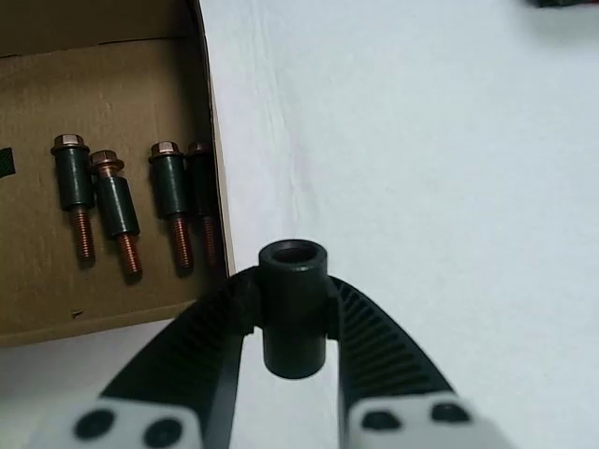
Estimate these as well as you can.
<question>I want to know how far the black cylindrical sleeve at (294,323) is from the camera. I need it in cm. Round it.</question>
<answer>13 centimeters.</answer>
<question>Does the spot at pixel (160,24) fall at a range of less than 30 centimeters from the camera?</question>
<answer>Yep.</answer>
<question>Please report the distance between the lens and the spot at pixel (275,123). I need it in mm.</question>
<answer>261 millimeters.</answer>
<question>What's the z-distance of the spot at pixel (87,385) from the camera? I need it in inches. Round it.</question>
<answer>9 inches.</answer>
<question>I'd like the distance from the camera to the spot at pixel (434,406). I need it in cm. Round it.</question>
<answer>8 centimeters.</answer>
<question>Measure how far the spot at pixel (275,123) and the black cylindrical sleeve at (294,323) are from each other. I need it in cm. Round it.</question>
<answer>16 centimeters.</answer>
